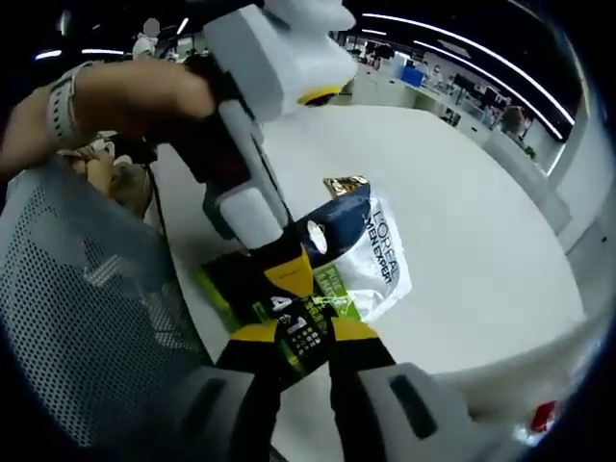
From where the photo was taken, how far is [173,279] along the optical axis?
0.538 feet

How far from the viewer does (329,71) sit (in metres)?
0.074

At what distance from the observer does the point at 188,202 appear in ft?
0.714

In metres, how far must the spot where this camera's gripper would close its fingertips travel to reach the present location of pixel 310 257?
0.039

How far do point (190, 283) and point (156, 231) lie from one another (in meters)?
0.086

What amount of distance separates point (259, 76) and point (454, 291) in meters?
0.262

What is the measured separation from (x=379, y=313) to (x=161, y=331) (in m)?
0.196

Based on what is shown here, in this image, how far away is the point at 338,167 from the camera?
29.2 cm

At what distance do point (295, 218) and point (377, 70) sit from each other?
2879mm

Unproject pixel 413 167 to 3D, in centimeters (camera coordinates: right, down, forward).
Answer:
(20.3, -11.8, 33.3)

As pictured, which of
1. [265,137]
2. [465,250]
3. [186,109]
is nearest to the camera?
[186,109]

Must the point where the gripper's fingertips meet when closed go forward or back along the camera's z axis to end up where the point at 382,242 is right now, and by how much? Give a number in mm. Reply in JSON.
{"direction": "forward", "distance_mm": 25}

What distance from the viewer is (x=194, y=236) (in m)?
0.191

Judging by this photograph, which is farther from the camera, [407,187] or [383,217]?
[407,187]

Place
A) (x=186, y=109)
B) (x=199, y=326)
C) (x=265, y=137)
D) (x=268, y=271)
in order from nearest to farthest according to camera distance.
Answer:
(x=186, y=109), (x=268, y=271), (x=199, y=326), (x=265, y=137)

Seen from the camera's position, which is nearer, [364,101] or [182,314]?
[182,314]

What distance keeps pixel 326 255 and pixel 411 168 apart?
0.292 m

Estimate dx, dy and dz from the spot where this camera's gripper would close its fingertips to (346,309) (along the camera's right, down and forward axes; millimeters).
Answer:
(22, 9, 27)

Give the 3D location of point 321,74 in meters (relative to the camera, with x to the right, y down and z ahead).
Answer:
(0.007, -0.073, 0.074)

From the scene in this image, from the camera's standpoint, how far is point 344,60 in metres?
0.073

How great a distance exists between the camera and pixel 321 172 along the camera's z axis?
10.97 inches

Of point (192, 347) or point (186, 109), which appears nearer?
point (186, 109)

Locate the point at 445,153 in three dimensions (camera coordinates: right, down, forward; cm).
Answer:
(38.0, -21.0, 42.9)

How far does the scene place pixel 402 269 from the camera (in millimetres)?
166

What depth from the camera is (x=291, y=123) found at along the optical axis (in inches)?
14.95

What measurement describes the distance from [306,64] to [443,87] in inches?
201.39

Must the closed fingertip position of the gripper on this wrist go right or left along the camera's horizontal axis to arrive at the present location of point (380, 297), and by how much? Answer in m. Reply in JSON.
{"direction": "right", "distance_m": 0.054}
